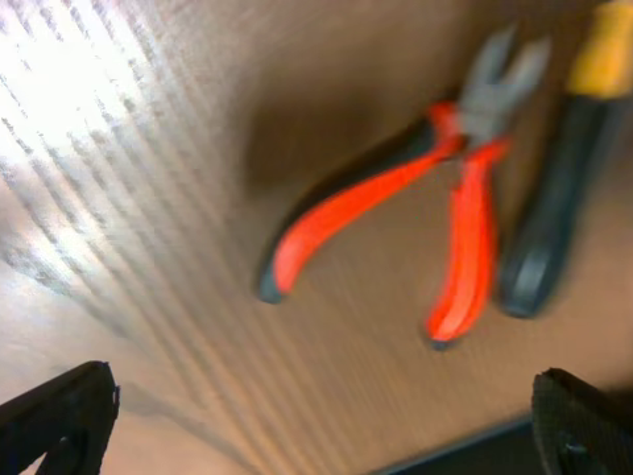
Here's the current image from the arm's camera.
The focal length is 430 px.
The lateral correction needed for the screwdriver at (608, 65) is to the right.
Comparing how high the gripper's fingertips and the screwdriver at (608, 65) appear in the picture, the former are lower.
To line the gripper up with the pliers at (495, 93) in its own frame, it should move 5.0 centimeters right and 5.6 centimeters up.
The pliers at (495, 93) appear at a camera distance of 12.4 centimeters.
